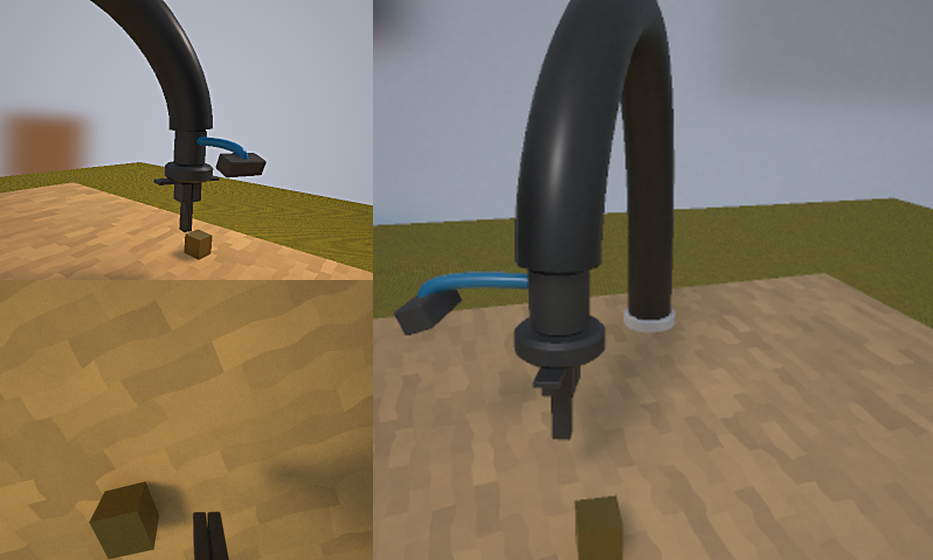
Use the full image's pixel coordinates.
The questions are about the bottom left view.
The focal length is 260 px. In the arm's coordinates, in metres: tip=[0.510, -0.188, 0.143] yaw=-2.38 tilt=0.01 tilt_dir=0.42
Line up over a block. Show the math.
Block: at (126, 521)
Where the gripper would land: (201, 460)
Gap right in the picture ≈ -0.059 m
Gap up in the picture ≈ -0.030 m
Picture right, in the arm's axes = (cos(yaw), sin(yaw)) = (cos(-2.38), sin(-2.38)) = (-0.724, -0.690)
Picture up, in the arm's axes = (-sin(yaw), cos(yaw)) = (0.690, -0.724)
Move = gap right * picture right + gap up * picture up = -0.059 * (-0.724, -0.690) + (-0.030) * (0.690, -0.724) = (0.022, 0.062) m
Target = tip + move = (0.510, -0.188) + (0.022, 0.062) = (0.532, -0.126) m
Distance to move = sqrt(0.022^2 + 0.062^2) = 0.066 m
Lined up already (within 0.02 m)? 0.066 >= 0.02, so no
